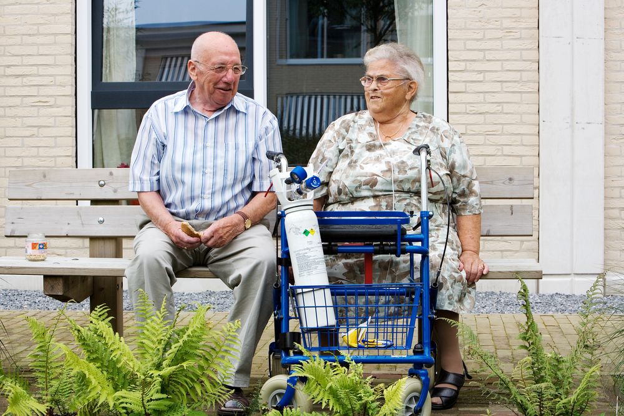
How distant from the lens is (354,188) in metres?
3.81

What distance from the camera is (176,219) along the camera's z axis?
13.2ft

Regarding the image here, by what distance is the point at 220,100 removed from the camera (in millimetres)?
4055

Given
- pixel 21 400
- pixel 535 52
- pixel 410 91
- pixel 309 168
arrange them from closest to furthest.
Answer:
pixel 21 400
pixel 309 168
pixel 410 91
pixel 535 52

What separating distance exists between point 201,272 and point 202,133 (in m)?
0.72

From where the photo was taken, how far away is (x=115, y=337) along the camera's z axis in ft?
9.32

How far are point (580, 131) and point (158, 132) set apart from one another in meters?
3.92

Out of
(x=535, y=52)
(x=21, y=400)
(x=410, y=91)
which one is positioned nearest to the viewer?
(x=21, y=400)

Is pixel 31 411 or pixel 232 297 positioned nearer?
pixel 31 411

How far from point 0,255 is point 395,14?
405cm

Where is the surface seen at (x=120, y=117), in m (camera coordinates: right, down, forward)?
(-1.72, -0.81, 7.12)

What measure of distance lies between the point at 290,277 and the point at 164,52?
4153mm

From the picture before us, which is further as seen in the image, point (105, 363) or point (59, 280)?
point (59, 280)

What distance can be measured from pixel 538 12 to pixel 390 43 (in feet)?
10.1

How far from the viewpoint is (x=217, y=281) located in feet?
22.6

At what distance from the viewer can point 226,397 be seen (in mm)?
3111

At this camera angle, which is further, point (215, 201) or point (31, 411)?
point (215, 201)

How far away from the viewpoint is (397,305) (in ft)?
10.4

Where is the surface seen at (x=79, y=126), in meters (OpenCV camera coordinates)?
(-2.04, -0.72, 6.97)

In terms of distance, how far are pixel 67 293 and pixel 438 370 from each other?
6.27 ft

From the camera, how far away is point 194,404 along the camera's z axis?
2822mm

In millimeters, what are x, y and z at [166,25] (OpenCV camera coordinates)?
(-1298, -1631, 7098)

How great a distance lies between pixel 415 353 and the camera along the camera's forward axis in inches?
125
